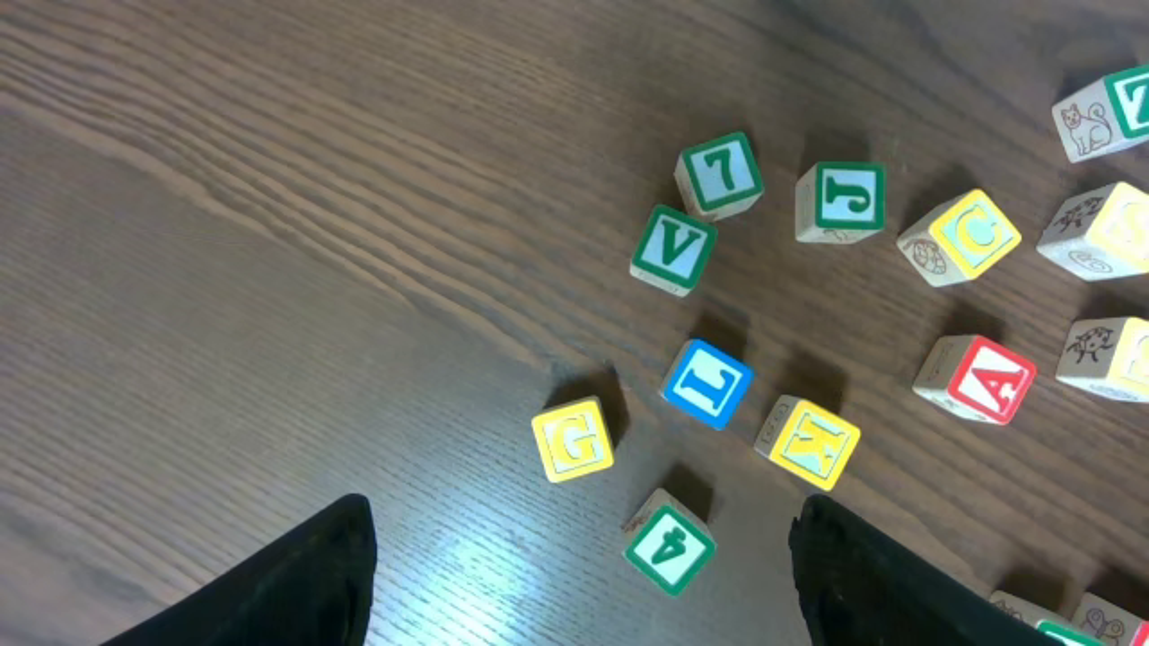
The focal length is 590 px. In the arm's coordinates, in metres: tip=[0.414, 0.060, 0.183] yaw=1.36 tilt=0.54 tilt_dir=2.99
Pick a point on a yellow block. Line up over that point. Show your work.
Yellow block: pixel (571, 438)
Spot straight below the gripper: (588, 432)
Error right in the image: about -0.008 m
Error up in the image: about -0.003 m
Image right, in the arm's axes = (cos(yaw), sin(yaw)) = (cos(1.36), sin(1.36)) = (0.209, 0.978)
Image up, in the arm's axes = (-sin(yaw), cos(yaw)) = (-0.978, 0.209)
Move = error right * image right + error up * image up = -0.008 * (0.209, 0.978) + (-0.003) * (-0.978, 0.209) = (0.001, -0.008) m
Goal = tip + move = (0.414, 0.060) + (0.001, -0.008) = (0.415, 0.052) m
Length of the move = sqrt(0.001^2 + (-0.008)^2) = 0.008 m
Lined up already (within 0.02 m)? 0.008 < 0.02, so yes
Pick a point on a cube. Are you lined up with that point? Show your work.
Cube: pixel (963, 235)
Spot straight below the gripper: (588, 432)
Error right in the image: about 0.162 m
Error up in the image: about 0.086 m
Image right, in the arm's axes = (cos(yaw), sin(yaw)) = (cos(1.36), sin(1.36)) = (0.209, 0.978)
Image up, in the arm's axes = (-sin(yaw), cos(yaw)) = (-0.978, 0.209)
Move = error right * image right + error up * image up = 0.162 * (0.209, 0.978) + 0.086 * (-0.978, 0.209) = (-0.050, 0.176) m
Goal = tip + move = (0.414, 0.060) + (-0.050, 0.176) = (0.364, 0.236) m
Length of the move = sqrt((-0.050)^2 + 0.176^2) = 0.183 m
Lined up (within 0.02 m)? 0.183 >= 0.02, so no
